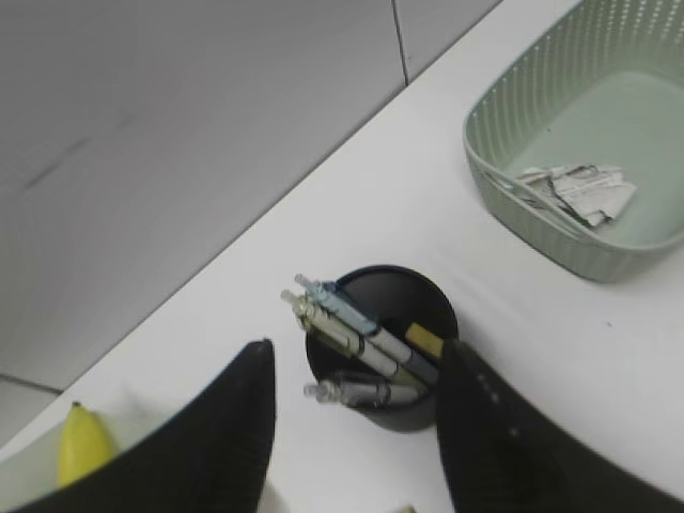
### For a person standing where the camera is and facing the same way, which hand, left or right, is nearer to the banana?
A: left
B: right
A

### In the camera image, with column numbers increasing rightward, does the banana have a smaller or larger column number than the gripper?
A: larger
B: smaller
B

